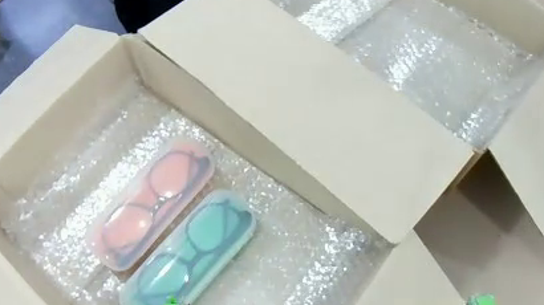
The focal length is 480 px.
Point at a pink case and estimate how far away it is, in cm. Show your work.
Position in the image: (151, 203)
Opposite edges: (103, 264), (198, 152)
Size in pixels = √((198 − 103)² + (264 − 152)²) = 147 px
True size ≈ 16.2 cm
Depth = focal length × true size / size in pixels = 480 × 16.2 / 147 = 52.9 cm
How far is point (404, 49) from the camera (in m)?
0.603
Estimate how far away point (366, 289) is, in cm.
38.3
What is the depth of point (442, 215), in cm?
52.3
